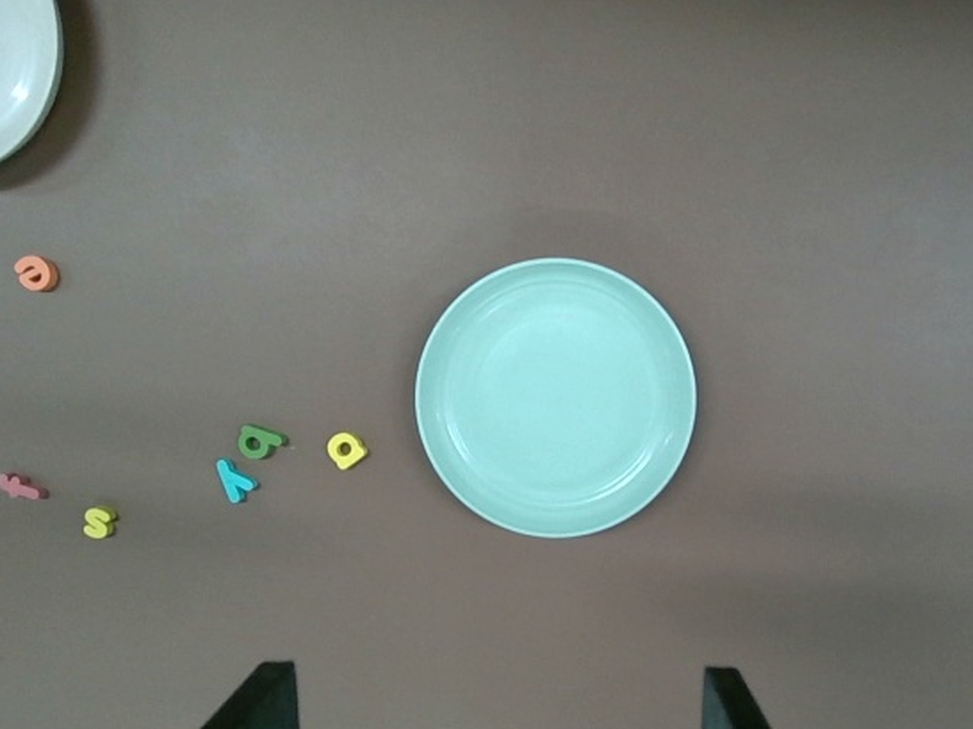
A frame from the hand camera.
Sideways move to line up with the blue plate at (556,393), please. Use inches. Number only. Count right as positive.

+0.7

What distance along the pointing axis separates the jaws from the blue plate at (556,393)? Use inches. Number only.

13.7

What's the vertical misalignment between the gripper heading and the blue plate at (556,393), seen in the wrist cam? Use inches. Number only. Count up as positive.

+1.9

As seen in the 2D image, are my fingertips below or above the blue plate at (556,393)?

below

